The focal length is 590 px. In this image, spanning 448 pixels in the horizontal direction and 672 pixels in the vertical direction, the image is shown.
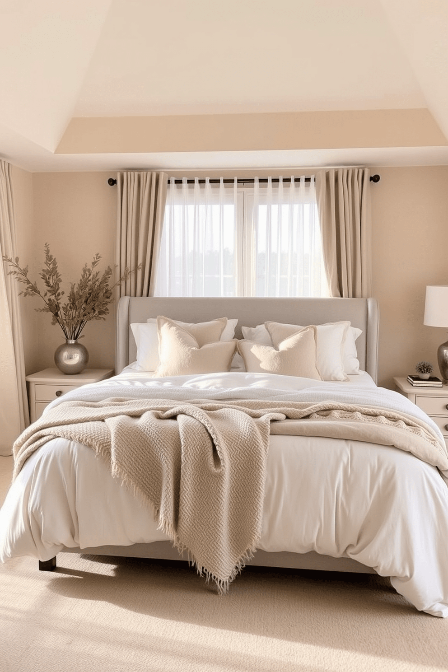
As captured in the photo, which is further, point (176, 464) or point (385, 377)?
point (385, 377)

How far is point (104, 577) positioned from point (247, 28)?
3223mm

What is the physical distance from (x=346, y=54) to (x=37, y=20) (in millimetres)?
1892

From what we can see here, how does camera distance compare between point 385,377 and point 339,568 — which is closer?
point 339,568

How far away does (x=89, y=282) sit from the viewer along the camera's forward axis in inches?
193

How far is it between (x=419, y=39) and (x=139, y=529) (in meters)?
3.08

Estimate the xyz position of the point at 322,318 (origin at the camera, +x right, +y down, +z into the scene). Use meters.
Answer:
(0.76, -0.14, 4.57)

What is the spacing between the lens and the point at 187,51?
3824 mm

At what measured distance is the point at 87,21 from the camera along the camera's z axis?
3.60 meters

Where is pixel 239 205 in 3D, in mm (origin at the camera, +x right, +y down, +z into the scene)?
(128, -1073, 4859)

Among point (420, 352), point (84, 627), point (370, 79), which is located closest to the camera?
point (84, 627)

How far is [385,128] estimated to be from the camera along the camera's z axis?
13.5 ft

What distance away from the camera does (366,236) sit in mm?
4621

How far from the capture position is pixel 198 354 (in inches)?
155

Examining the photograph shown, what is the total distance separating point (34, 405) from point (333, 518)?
293cm

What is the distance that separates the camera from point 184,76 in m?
3.98

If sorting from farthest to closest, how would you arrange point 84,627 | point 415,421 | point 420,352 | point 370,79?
point 420,352 > point 370,79 > point 415,421 > point 84,627

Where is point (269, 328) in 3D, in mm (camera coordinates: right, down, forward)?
(325, -53, 4238)

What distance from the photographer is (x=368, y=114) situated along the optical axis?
4.13 metres

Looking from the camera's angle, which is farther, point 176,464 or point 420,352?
point 420,352

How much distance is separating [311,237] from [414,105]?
122 cm

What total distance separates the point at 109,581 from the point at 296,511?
894 mm

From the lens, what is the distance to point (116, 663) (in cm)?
205
